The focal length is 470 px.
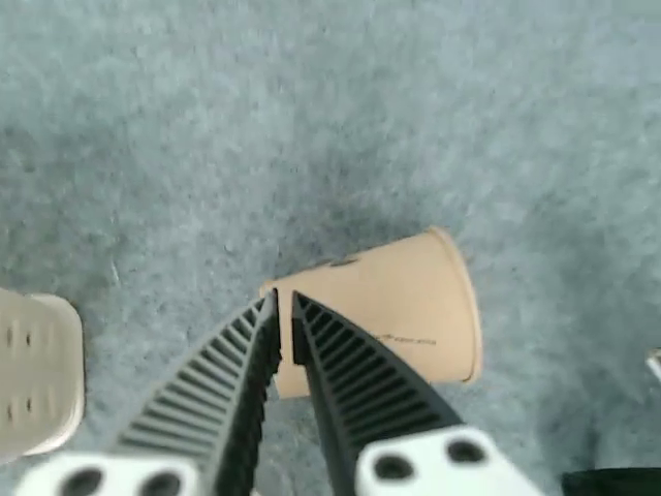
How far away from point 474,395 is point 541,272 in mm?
83

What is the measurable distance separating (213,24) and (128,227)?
137 millimetres

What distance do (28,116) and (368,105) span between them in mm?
193

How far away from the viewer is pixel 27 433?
18.9 cm

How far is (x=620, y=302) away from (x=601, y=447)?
0.273 ft

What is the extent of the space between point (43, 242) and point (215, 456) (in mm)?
213

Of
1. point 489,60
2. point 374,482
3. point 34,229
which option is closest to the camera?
point 374,482

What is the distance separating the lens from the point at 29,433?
19.1 cm

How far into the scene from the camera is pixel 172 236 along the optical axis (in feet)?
0.825

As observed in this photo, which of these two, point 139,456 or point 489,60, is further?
point 489,60

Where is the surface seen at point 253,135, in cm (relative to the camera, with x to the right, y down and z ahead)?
(-4.4, -6.6, 27.1)

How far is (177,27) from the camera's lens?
284mm

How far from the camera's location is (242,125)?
10.72 inches

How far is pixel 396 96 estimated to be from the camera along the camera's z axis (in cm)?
28.9

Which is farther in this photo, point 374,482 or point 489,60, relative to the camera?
point 489,60

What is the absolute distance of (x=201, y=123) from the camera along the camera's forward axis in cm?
27.0

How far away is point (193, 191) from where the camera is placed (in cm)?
25.9

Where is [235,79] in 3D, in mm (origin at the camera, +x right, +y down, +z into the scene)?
(-55, -102, 279)

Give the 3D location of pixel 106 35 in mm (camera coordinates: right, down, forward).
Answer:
(-131, -127, 277)

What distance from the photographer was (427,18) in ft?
1.009

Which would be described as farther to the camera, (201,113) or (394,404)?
(201,113)

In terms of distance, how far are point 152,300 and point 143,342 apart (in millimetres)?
22

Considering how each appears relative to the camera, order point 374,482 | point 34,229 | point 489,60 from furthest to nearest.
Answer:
point 489,60, point 34,229, point 374,482
